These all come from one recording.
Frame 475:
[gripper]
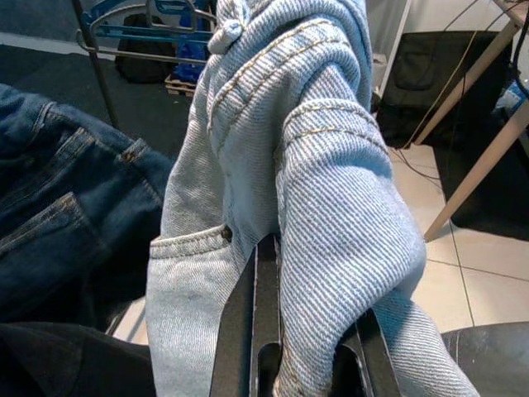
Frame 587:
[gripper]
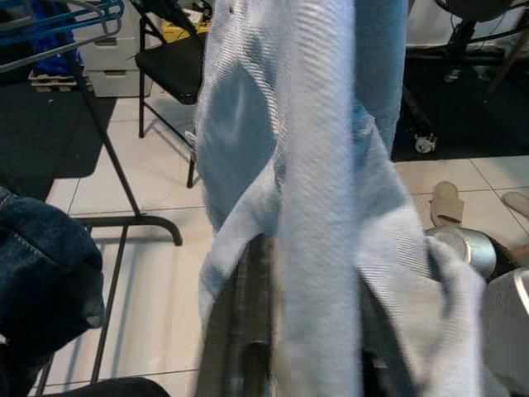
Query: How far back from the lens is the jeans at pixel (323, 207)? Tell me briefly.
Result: The camera is 2.5 inches from the jeans at pixel (323, 207).
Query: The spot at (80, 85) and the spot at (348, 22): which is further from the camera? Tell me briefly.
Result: The spot at (80, 85) is the farther one.
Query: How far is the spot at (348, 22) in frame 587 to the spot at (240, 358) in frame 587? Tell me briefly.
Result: Close to 2.6 inches.
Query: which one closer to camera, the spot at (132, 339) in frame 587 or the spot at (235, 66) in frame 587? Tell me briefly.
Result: It looks like the spot at (235, 66) in frame 587 is nearer.
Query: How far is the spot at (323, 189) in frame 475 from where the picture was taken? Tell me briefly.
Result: The depth is 2.6 inches.
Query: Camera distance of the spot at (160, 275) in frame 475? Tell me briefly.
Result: It's about 5.1 inches away.
